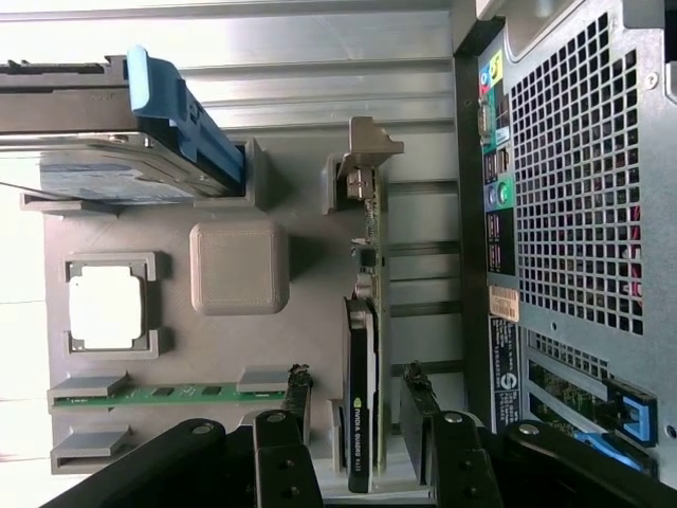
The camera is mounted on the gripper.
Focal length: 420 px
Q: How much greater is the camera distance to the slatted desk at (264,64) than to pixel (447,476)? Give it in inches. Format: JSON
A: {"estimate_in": 7.4}
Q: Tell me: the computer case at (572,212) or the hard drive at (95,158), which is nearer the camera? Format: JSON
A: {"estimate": "hard drive"}
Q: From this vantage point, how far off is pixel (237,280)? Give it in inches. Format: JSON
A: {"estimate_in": 5.0}
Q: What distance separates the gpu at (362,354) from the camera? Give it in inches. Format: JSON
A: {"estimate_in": 7.6}
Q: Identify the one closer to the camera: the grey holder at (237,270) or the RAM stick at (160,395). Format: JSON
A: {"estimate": "grey holder"}
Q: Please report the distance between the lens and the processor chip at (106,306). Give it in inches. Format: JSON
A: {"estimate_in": 9.7}
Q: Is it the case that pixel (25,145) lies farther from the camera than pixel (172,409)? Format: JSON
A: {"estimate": false}
